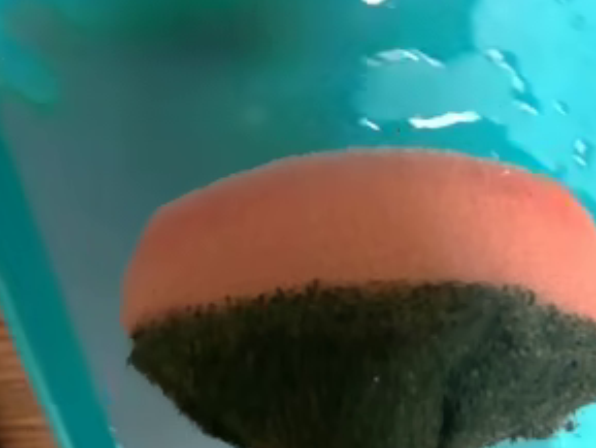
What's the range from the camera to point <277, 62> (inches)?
7.5

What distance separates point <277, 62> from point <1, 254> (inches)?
3.9

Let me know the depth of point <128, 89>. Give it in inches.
7.7

